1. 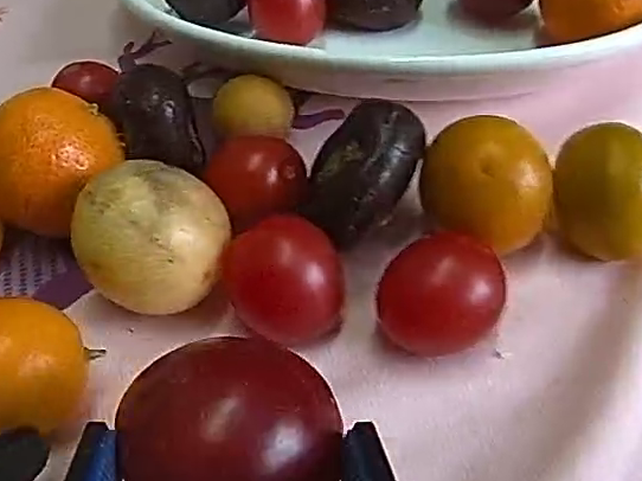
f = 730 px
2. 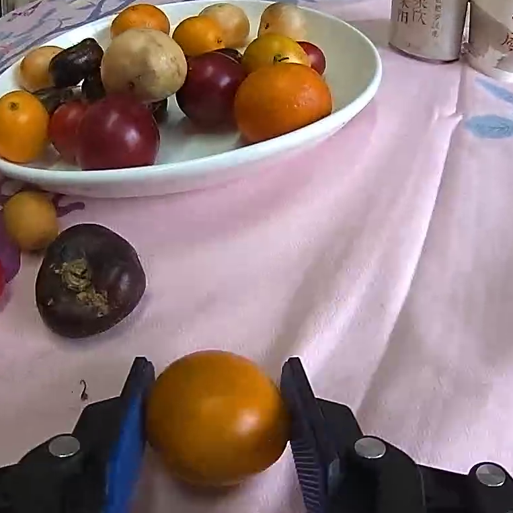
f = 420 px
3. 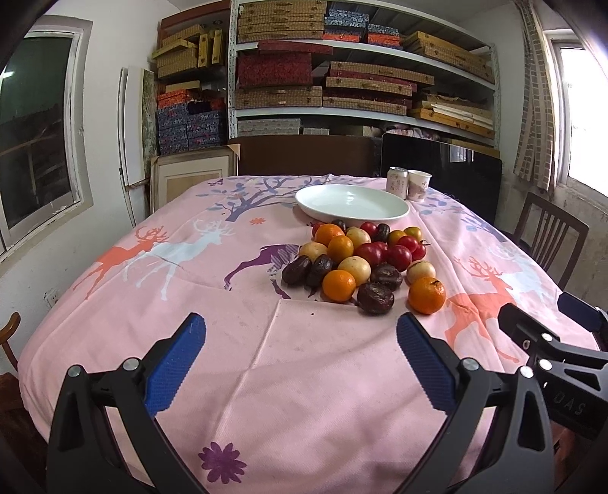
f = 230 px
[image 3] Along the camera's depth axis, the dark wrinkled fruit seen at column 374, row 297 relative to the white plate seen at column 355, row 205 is closer.
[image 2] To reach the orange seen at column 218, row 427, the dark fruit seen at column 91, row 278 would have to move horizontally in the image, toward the right.
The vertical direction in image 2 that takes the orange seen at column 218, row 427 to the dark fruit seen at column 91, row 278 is up.
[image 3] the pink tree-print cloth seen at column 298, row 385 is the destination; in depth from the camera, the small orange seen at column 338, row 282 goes closer
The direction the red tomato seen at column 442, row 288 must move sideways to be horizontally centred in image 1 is left.
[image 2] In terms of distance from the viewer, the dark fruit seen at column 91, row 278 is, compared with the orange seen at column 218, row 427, farther.
